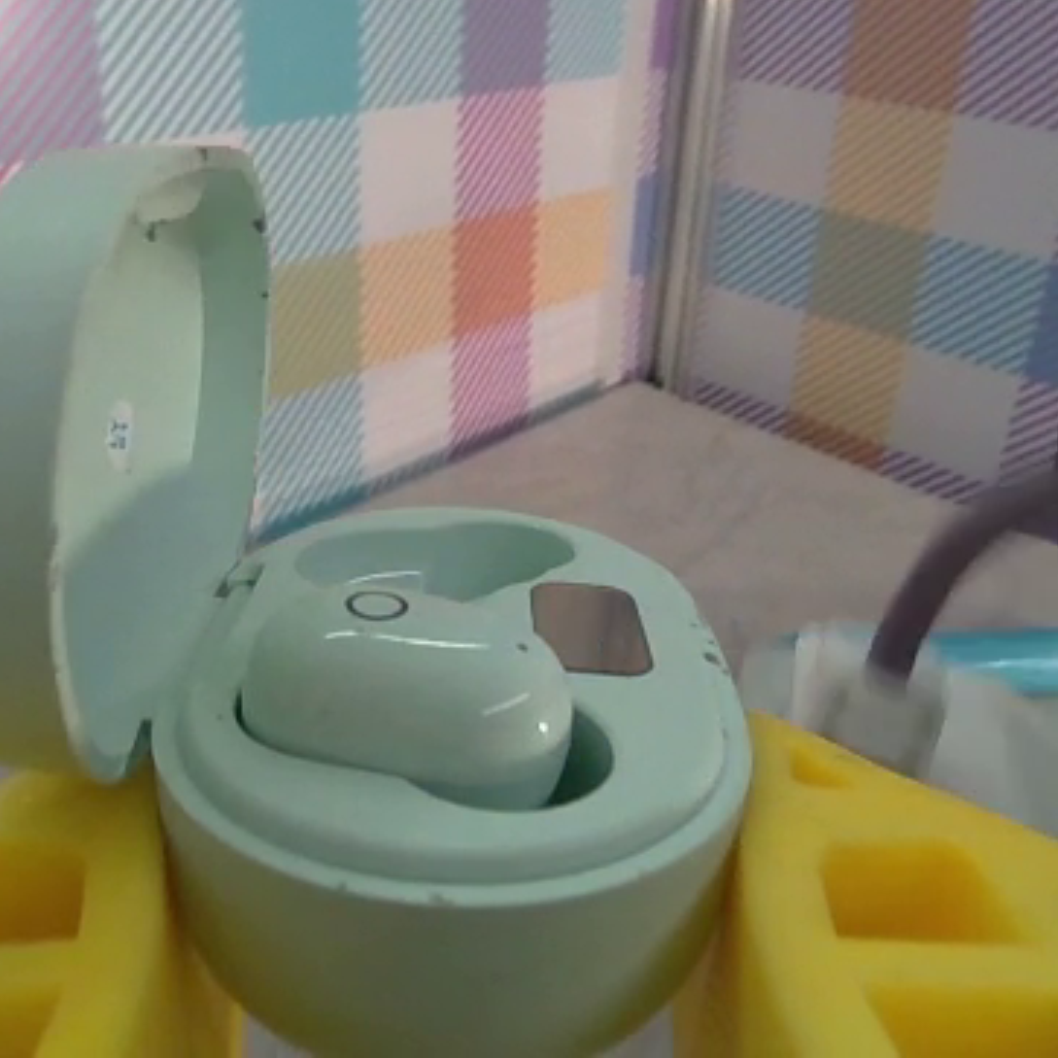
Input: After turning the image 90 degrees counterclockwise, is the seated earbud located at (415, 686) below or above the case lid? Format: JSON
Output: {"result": "above"}
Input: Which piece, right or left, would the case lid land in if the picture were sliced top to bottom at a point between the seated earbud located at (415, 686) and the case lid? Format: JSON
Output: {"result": "left"}
